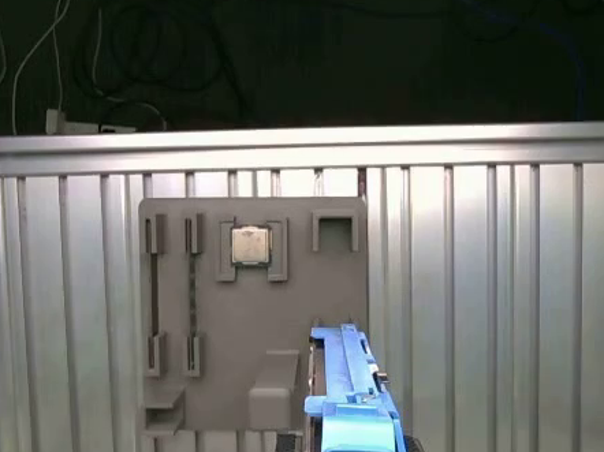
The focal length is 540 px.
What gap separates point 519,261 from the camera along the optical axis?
19.53 inches

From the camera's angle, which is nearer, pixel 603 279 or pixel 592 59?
pixel 603 279

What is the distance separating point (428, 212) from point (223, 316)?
0.212m

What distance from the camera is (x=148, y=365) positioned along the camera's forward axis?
0.484 m

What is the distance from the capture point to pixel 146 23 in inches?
53.72

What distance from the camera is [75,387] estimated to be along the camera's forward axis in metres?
0.519

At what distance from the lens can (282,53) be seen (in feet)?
4.416

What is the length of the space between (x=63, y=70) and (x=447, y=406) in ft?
4.182

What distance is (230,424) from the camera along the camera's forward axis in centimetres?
50.1

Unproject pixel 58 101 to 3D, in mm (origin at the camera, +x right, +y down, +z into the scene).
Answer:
(-610, -310, 1382)

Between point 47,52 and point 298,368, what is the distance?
4.093 ft

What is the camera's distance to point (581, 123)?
0.488 meters

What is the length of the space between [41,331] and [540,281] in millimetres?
475

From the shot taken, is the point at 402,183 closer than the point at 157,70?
Yes

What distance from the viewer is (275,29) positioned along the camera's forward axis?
4.414 ft

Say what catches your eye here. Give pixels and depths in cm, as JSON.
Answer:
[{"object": "grey fixture plate", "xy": [250, 322], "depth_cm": 49.6}, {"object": "disk", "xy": [349, 392], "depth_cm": 14.8}]

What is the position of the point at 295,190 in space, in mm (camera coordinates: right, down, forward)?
(-5, -32, 503)
